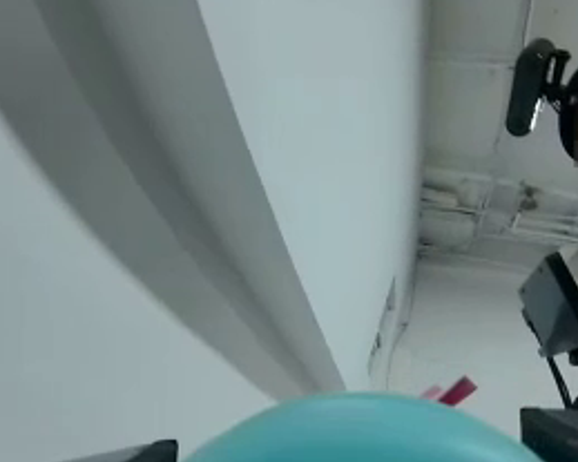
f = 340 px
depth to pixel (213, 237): 63.5 centimeters
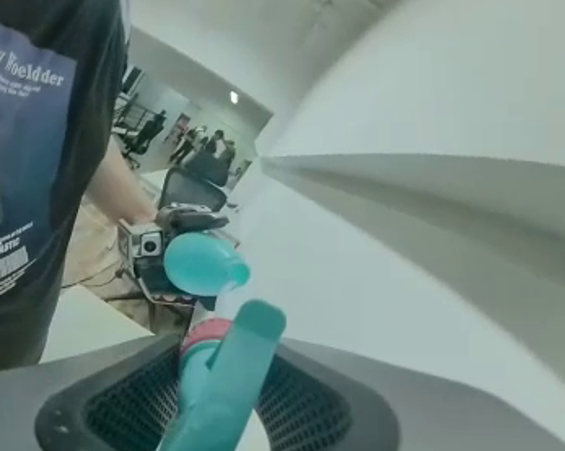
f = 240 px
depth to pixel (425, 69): 56.3 centimeters
